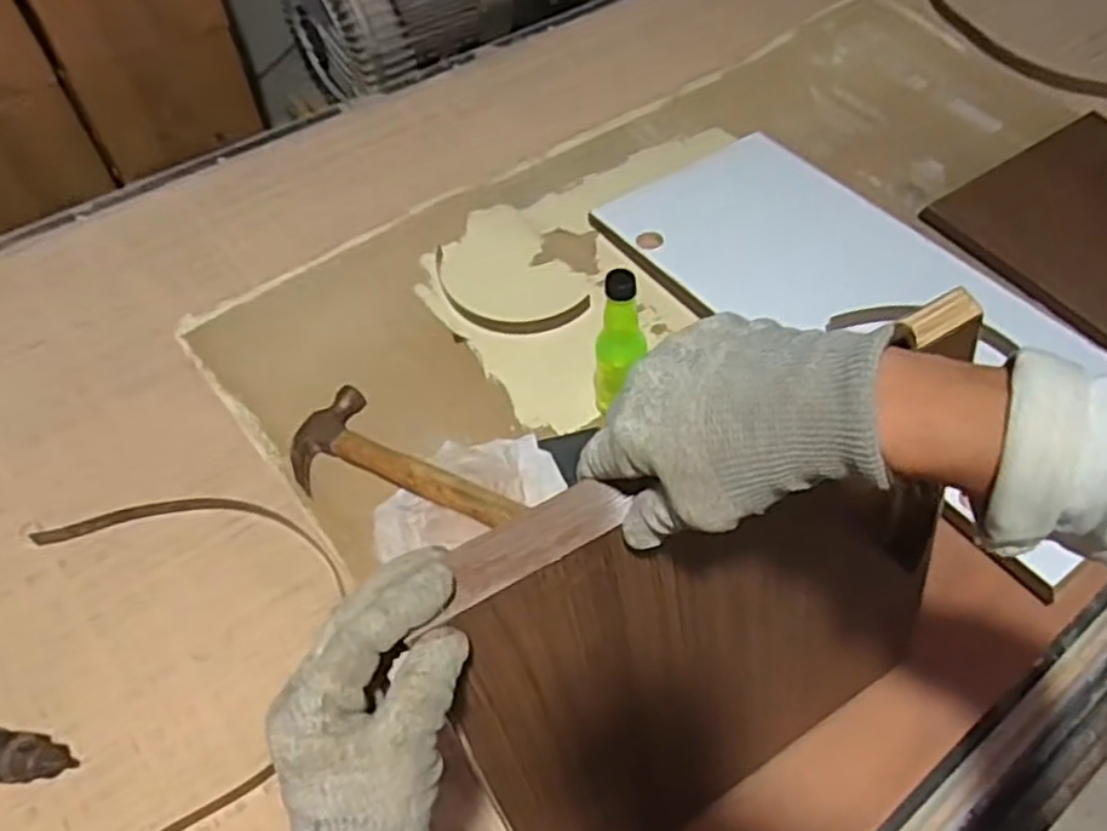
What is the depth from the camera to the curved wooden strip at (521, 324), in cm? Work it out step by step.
Edges: (434, 260), (588, 309)
Physical size parallel to the image plane ~ 20.7 cm
Apparent size = sqrt((588 - 434)**2 + (309 - 260)**2) = 162 px
Focal length ~ 830 px
Depth = focal length * physical size / apparent size = 830 * 20.7 / 162 = 106.1 cm
